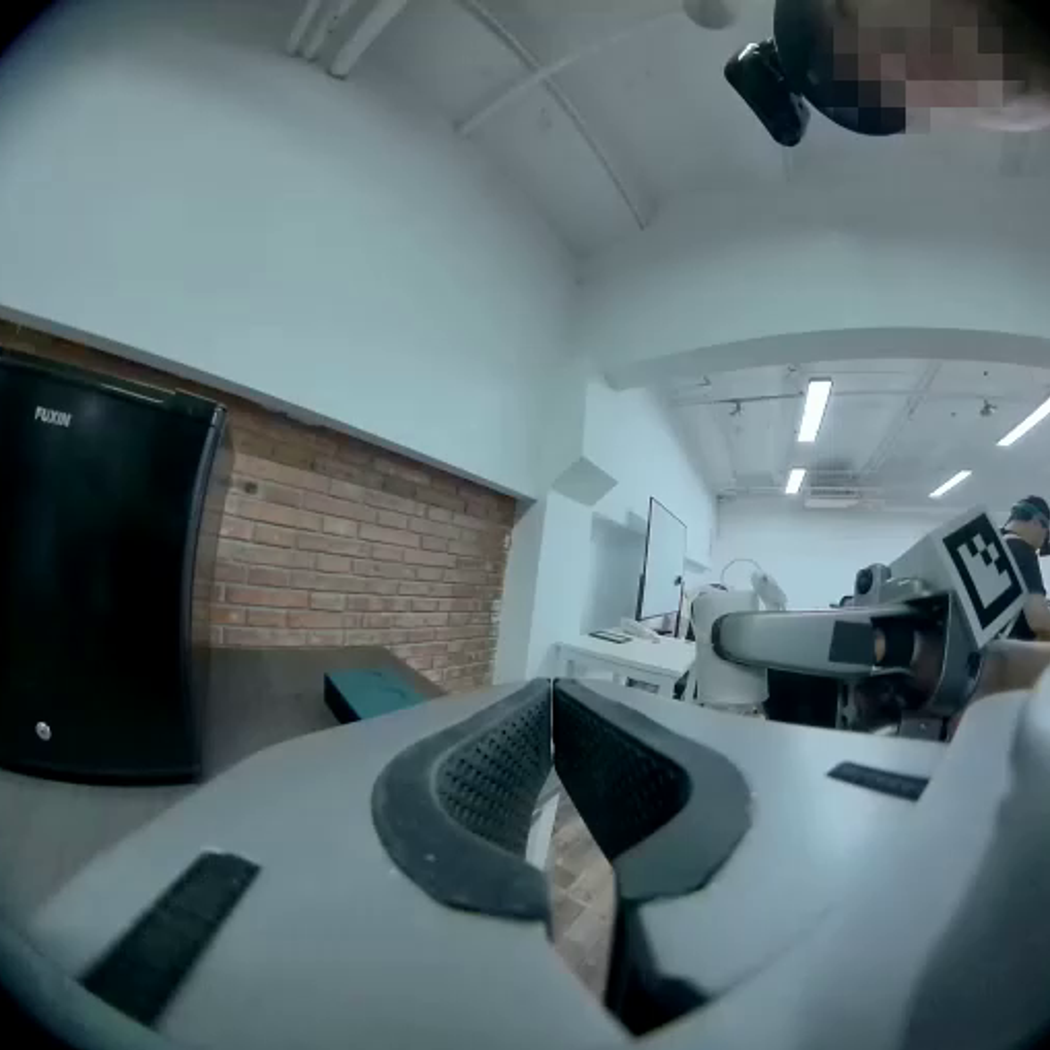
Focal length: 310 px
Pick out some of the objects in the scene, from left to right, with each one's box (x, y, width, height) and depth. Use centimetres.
white desk: [557, 635, 138, 62]; 121.6 cm
black monitor: [635, 499, 52, 122]; 247.2 cm

